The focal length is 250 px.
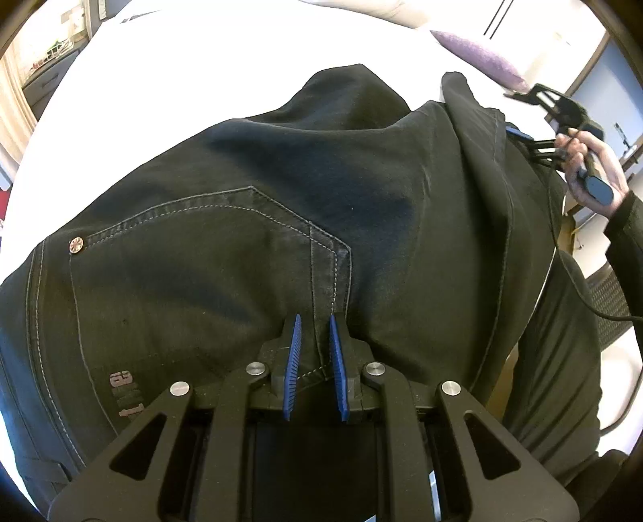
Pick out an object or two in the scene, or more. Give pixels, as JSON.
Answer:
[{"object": "black pants", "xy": [249, 249]}, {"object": "white bed", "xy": [201, 60]}]

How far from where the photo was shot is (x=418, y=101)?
1.172ft
